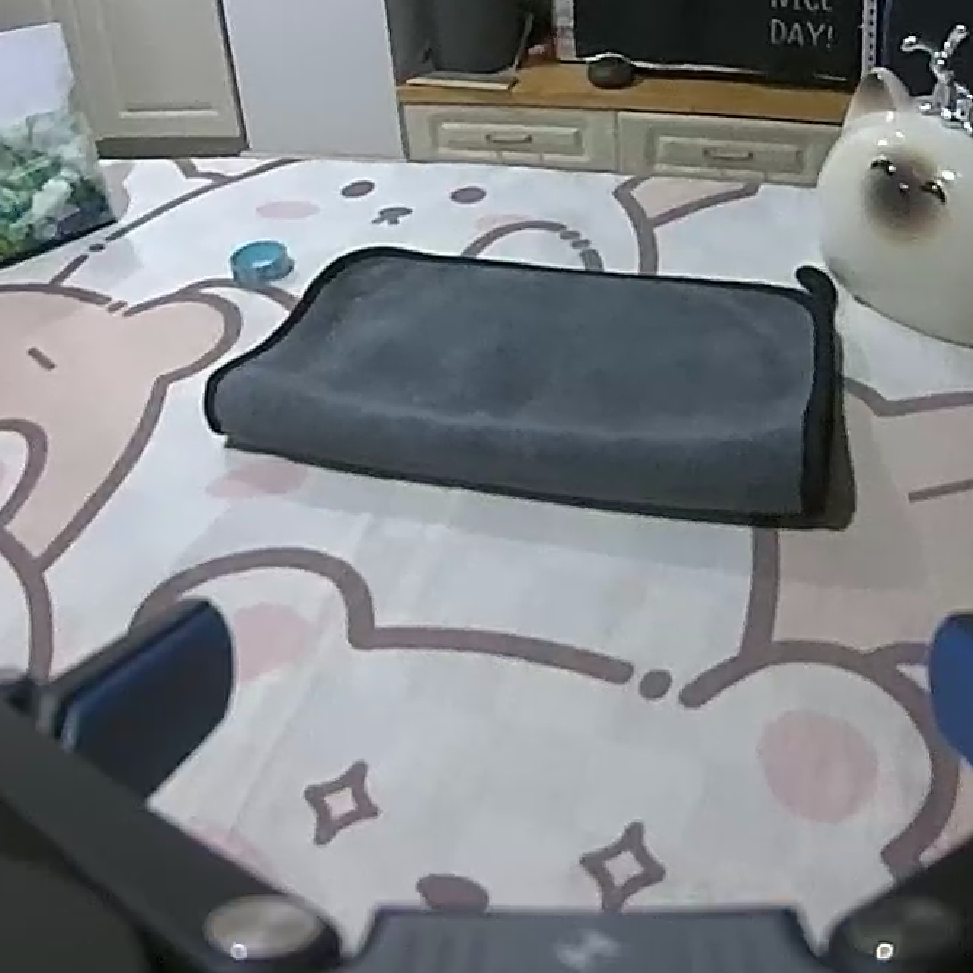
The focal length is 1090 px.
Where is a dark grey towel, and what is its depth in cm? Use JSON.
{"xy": [483, 374], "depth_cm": 55.6}
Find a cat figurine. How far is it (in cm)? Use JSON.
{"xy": [960, 224], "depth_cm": 54.1}
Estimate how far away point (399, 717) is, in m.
0.39
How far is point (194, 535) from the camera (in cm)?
47.7
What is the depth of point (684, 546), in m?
0.46
